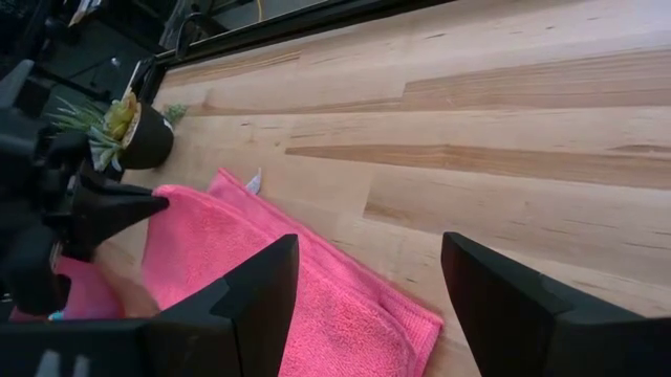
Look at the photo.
Cam-frame fingertip up/down to face the pink towel at x=362, y=331	down
the pink towel at x=362, y=331 along-axis offset from fingertips (centimetres)	8.4
